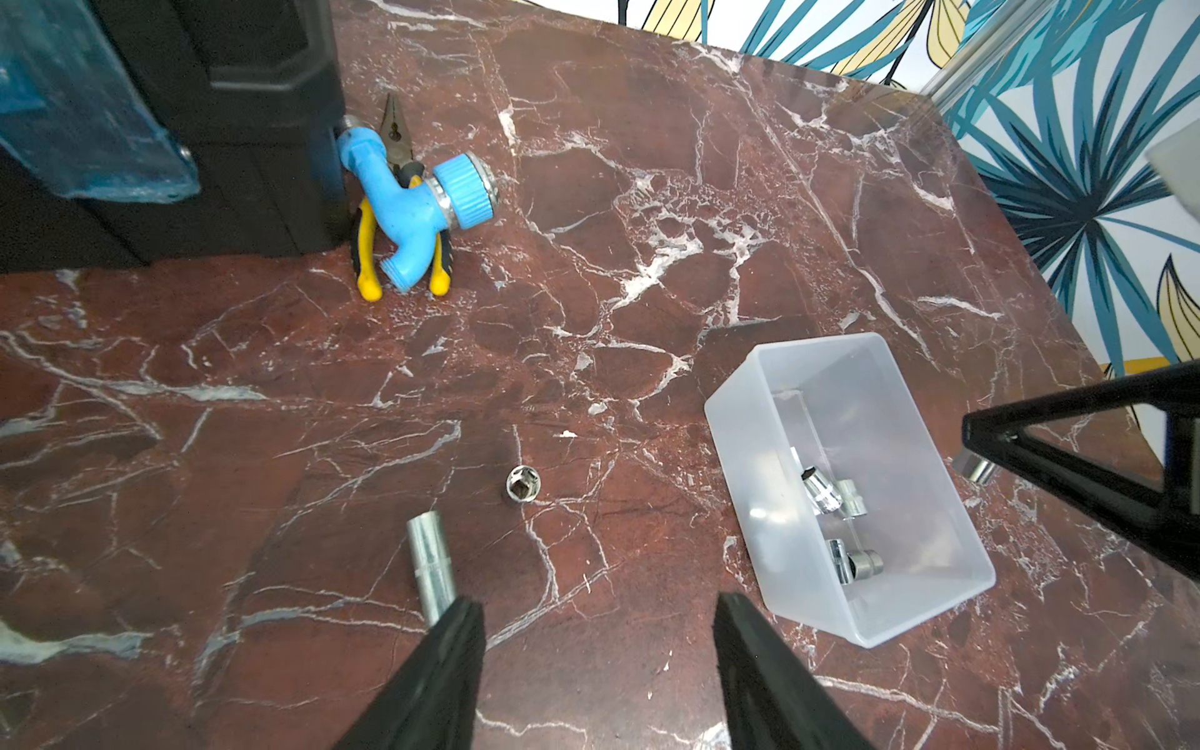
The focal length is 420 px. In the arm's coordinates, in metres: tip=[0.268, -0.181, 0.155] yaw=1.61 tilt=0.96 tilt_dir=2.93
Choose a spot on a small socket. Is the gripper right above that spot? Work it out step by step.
Small socket: at (522, 485)
Going straight down, the gripper lands at: (505, 600)
Offset right in the picture ≈ 0.003 m
Offset up in the picture ≈ 0.053 m
Picture right, in the arm's axes = (cos(yaw), sin(yaw)) = (cos(1.61), sin(1.61)) = (-0.039, 0.999)
Picture up, in the arm's axes = (-sin(yaw), cos(yaw)) = (-0.999, -0.039)
Move = offset right × picture right + offset up × picture up = 0.003 × (-0.039, 0.999) + 0.053 × (-0.999, -0.039) = (-0.053, 0.001) m
Target = tip + move = (0.268, -0.181) + (-0.053, 0.001) = (0.215, -0.180) m
Length of the move = √((-0.053)² + 0.001²) = 0.053 m
Lined up (within 0.02 m)? 0.053 ≥ 0.02, so no
